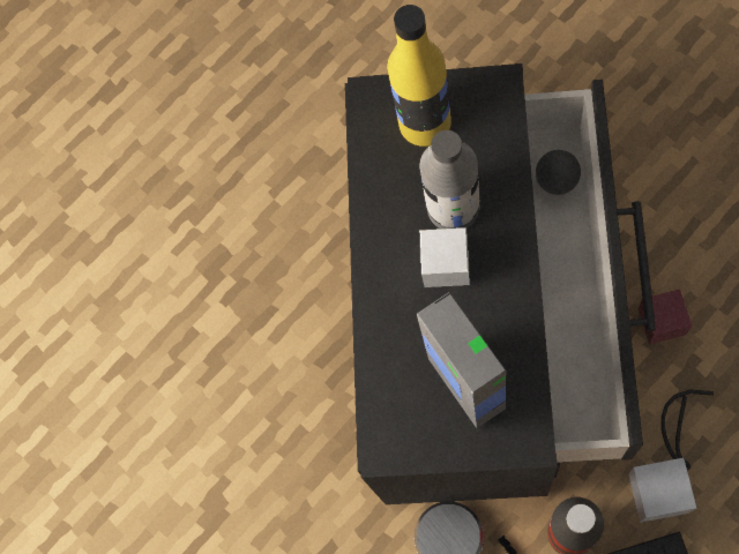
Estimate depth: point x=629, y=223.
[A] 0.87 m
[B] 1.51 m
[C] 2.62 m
[B]
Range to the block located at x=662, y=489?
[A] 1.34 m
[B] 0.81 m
[A]
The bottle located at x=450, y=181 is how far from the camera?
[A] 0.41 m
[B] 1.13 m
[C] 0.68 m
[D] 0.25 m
[B]
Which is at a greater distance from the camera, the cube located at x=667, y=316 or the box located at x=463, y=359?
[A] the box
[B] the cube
[B]
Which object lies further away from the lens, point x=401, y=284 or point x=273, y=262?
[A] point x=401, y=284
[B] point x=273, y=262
[B]
